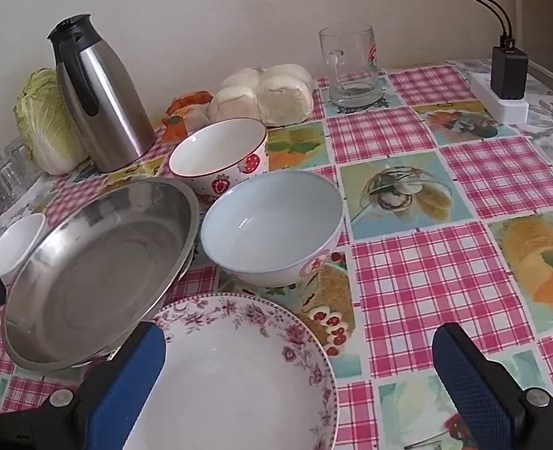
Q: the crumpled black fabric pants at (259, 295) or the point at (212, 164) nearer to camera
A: Not in the image
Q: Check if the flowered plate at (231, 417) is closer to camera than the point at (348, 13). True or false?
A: True
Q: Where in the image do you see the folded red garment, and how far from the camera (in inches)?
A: Folded red garment not visible
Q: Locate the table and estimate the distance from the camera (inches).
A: (439, 260), 10.2 inches
